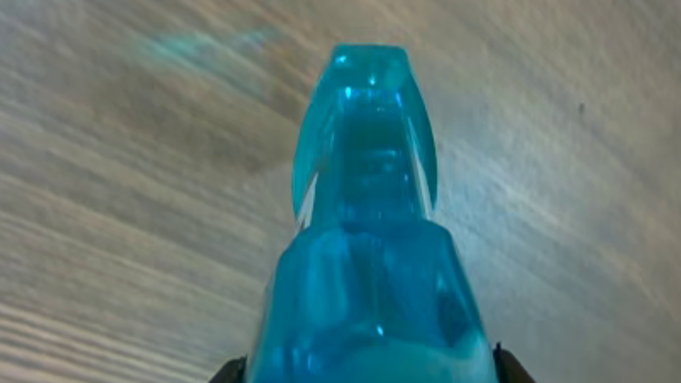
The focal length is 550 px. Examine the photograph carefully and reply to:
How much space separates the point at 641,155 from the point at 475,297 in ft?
0.368

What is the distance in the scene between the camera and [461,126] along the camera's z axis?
0.235 metres

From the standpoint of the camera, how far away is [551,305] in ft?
0.955

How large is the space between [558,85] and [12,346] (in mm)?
247

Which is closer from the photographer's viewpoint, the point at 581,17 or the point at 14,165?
the point at 14,165

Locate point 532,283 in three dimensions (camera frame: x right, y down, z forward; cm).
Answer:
(10.0, 4.8, 28.1)

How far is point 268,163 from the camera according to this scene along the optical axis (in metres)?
0.216

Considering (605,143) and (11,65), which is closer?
(11,65)

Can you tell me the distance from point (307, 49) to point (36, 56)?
8.9 cm

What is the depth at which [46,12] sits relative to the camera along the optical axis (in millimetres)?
176

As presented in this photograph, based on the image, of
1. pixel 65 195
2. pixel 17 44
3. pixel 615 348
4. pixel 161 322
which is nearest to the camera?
pixel 17 44

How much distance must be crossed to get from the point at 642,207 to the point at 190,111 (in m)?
0.236

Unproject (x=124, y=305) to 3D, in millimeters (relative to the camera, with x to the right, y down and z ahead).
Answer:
(-84, 45, 219)

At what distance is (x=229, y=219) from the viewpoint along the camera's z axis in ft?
0.719

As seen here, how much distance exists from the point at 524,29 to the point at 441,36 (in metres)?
0.039

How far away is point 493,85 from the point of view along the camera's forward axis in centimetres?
23.2

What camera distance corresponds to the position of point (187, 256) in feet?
0.720

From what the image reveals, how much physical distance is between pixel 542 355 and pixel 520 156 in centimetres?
12.5

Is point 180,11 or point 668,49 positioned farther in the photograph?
point 668,49

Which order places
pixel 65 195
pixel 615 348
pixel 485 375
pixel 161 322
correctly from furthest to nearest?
1. pixel 615 348
2. pixel 161 322
3. pixel 65 195
4. pixel 485 375

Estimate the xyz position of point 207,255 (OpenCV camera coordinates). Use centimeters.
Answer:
(-5.2, 2.5, 22.2)

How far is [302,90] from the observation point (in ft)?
0.685

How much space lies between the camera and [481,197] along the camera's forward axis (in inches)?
9.91
